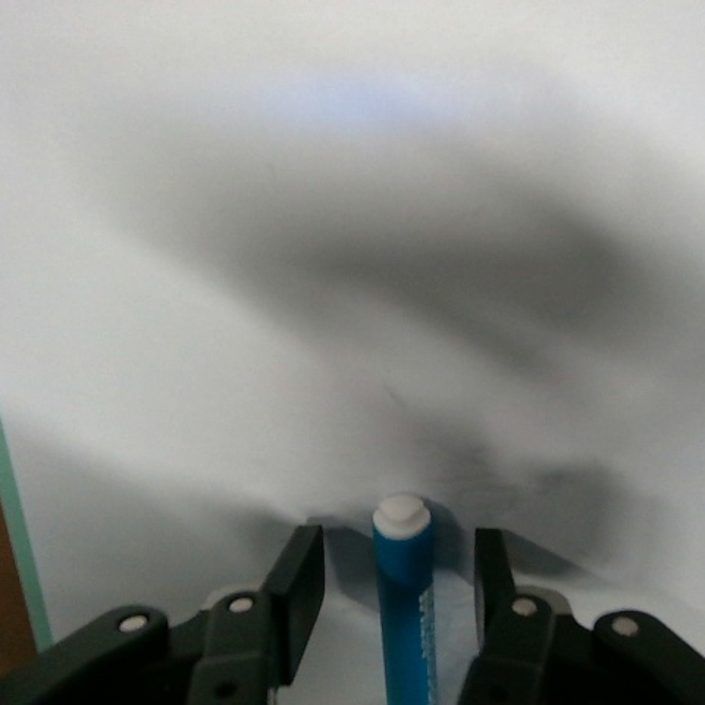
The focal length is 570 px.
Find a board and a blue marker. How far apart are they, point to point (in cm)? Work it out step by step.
Board: at (409, 221), depth ≈ 13.5 cm
Blue marker: at (404, 619), depth ≈ 14.9 cm
Difference across the image ≈ 10.1 cm
Depth difference = 14.9 - 13.5 = 1.4 cm
Straight-line distance = sqrt(difference across the image^2 + depth difference^2) = sqrt(10.1^2 + 1.4^2) = 10.2 cm
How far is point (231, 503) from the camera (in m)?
0.163
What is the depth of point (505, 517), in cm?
15.6
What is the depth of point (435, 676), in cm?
16.3
